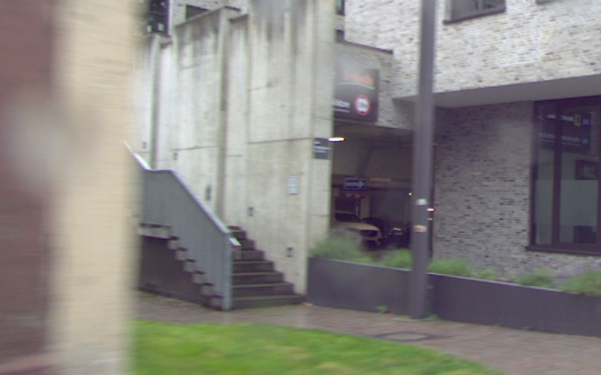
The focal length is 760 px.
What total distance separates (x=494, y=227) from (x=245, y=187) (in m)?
7.16

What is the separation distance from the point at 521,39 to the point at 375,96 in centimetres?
405

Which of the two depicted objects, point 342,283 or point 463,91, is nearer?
point 342,283

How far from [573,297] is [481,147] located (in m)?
11.4

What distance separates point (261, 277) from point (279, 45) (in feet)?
12.6

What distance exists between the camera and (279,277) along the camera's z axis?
42.0ft

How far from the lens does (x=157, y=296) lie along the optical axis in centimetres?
1350

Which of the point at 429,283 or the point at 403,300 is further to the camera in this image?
the point at 403,300

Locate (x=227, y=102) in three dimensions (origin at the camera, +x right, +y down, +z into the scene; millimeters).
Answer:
(-1361, -1599, 15343)

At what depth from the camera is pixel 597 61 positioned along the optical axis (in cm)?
1356

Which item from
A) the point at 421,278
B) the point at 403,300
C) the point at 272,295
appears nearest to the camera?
the point at 421,278

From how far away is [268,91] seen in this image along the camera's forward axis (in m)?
13.6

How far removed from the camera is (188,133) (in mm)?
16548

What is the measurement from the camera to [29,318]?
763 centimetres

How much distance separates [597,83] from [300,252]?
24.0 ft

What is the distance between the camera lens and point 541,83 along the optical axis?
15495mm

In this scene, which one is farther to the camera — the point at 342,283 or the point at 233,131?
the point at 233,131

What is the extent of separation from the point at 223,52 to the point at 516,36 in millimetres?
5945

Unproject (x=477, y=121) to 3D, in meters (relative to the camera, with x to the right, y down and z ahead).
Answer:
(4.50, -1.62, 18.94)

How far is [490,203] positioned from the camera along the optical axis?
1844cm

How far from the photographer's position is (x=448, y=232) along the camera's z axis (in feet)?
64.5

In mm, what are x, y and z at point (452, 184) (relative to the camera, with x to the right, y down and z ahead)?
(4011, -61, 19585)

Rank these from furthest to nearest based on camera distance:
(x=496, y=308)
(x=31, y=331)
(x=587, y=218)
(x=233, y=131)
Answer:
(x=587, y=218), (x=233, y=131), (x=496, y=308), (x=31, y=331)
